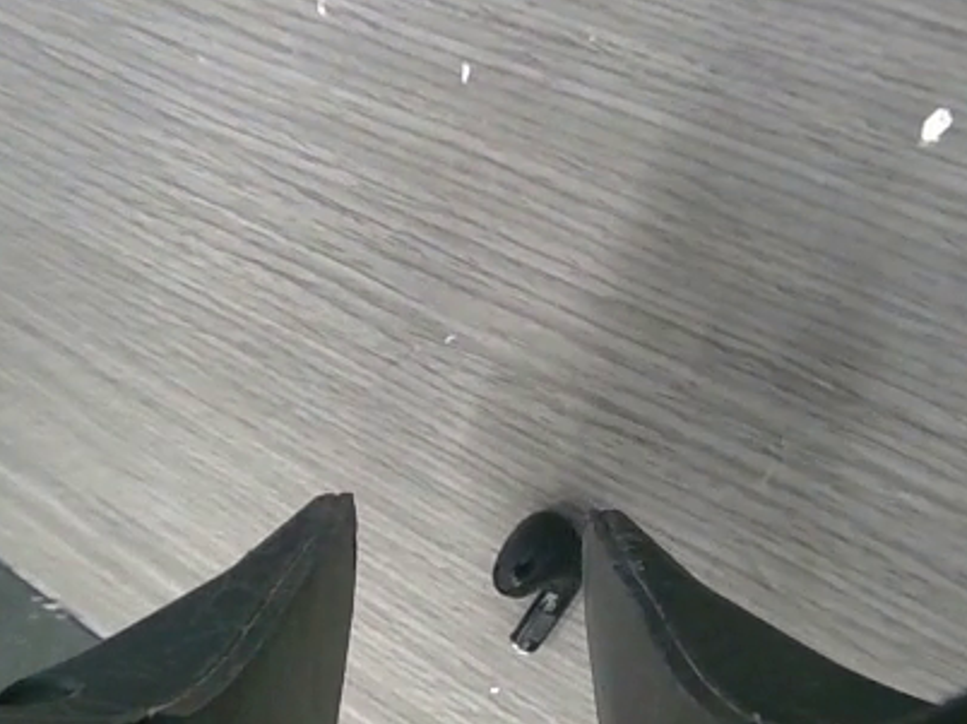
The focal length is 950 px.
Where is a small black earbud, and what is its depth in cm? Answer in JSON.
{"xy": [540, 556], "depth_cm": 18.1}
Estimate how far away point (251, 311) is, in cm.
20.7
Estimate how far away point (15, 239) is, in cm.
23.7
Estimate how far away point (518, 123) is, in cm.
16.9
